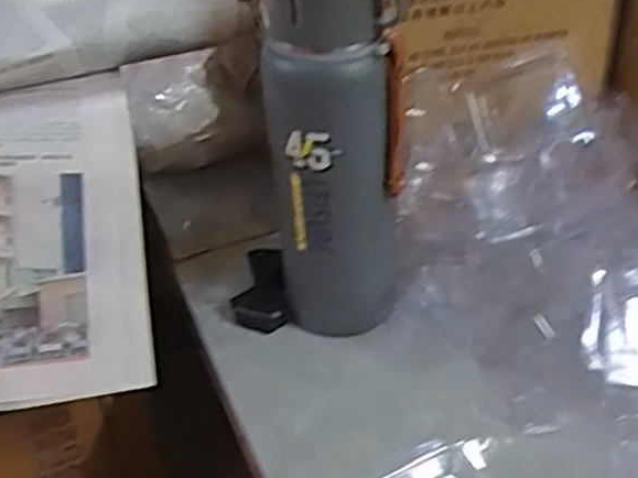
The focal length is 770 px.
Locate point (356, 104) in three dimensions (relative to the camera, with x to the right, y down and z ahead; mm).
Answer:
(22, -80, 451)

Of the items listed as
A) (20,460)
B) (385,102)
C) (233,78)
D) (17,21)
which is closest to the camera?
(385,102)

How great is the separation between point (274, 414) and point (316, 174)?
162 millimetres

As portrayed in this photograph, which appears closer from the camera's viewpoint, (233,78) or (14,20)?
(14,20)

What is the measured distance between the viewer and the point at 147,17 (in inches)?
23.73

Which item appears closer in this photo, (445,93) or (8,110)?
(8,110)

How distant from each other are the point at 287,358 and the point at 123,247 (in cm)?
14.3

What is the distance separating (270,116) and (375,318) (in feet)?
0.547

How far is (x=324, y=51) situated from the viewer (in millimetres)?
448

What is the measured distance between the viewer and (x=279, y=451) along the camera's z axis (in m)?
0.494

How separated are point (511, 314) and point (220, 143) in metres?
0.354

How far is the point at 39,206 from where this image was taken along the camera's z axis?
21.43 inches

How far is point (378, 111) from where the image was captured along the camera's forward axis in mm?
461

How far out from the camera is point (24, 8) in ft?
2.064

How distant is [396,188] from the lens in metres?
0.504

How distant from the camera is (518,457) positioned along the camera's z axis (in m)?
0.473

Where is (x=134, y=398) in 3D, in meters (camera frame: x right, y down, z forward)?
(-0.212, 0.185, 0.929)

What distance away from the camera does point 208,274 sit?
0.648m

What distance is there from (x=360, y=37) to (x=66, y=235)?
0.254m

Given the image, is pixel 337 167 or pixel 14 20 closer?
pixel 337 167

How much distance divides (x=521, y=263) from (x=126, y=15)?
35.4 centimetres

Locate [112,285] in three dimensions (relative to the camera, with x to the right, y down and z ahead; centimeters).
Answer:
(-14.7, 3.3, 57.2)

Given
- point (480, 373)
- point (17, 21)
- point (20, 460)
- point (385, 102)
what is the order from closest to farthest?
point (385, 102), point (480, 373), point (17, 21), point (20, 460)
